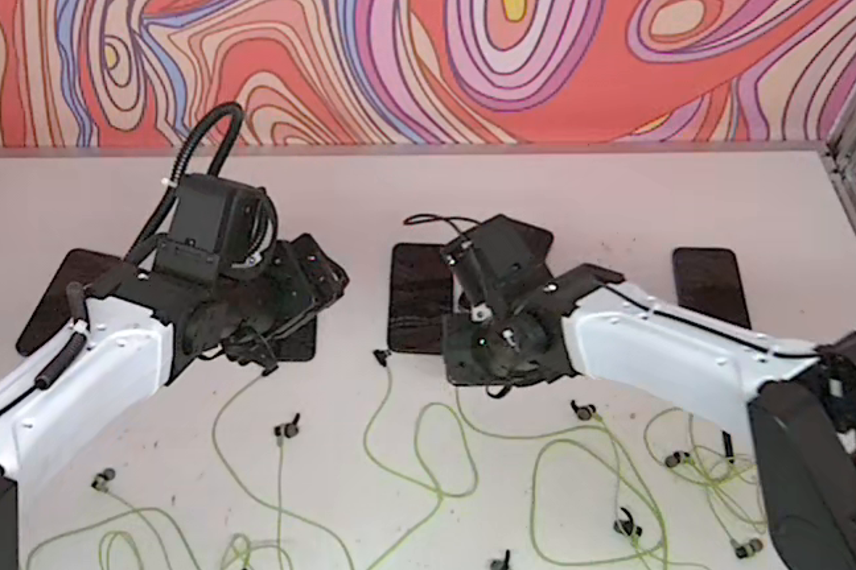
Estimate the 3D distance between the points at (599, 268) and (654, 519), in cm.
32.1
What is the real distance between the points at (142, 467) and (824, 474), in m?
0.64
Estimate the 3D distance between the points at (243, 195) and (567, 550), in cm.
46.8
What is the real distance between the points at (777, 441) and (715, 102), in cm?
79.3
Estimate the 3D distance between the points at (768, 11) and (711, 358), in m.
0.68
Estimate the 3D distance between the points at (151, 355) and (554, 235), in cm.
63.7
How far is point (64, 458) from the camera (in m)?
0.55
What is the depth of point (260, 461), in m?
0.96
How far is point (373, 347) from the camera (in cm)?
103.7
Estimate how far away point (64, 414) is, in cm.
54.0
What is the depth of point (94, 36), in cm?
113.6
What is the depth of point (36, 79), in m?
1.18
